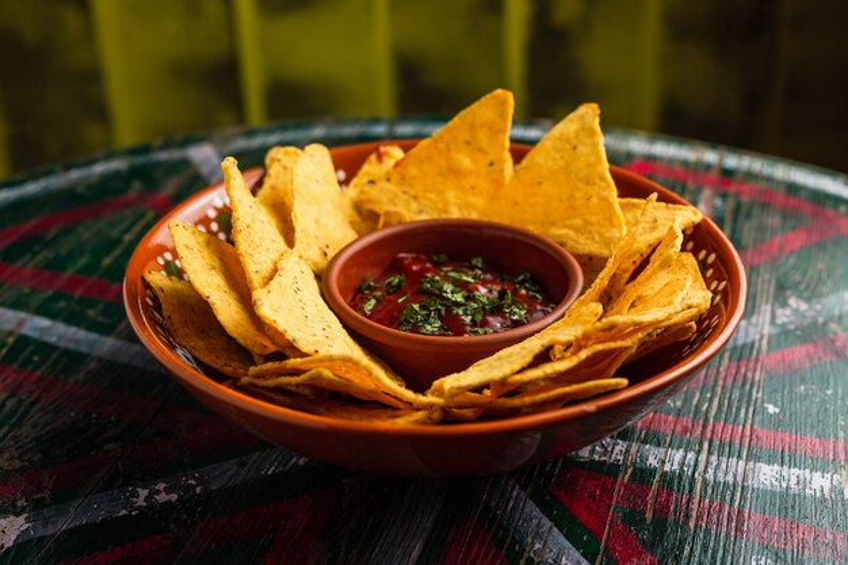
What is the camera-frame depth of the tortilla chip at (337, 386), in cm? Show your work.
Edge pixels: (246, 375), (411, 401)
Real size across the view: about 5.9 cm
Size in the image = sqrt((411 - 246)^2 + (401 - 375)^2) = 167 px
Focal length: about 1410 px
Depth = focal length * real size / size in the image = 1410 * 5.9 / 167 = 49.8 cm
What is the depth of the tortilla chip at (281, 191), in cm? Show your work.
Edge pixels: (297, 147), (289, 247)
Real size across the view: about 4.5 cm
Size in the image = sqrt((297 - 289)^2 + (247 - 147)^2) = 100 px
Depth = focal length * real size / size in the image = 1410 * 4.5 / 100 = 63.5 cm
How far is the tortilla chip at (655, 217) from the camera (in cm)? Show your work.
Edge pixels: (620, 207), (702, 217)
Real size across the view: about 3.4 cm
Size in the image = sqrt((702 - 620)^2 + (217 - 207)^2) = 83 px
Depth = focal length * real size / size in the image = 1410 * 3.4 / 83 = 57.8 cm
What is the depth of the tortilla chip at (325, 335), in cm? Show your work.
Edge pixels: (285, 253), (430, 405)
Real size across the view: about 7.8 cm
Size in the image = sqrt((430 - 285)^2 + (405 - 253)^2) = 210 px
Depth = focal length * real size / size in the image = 1410 * 7.8 / 210 = 52.4 cm
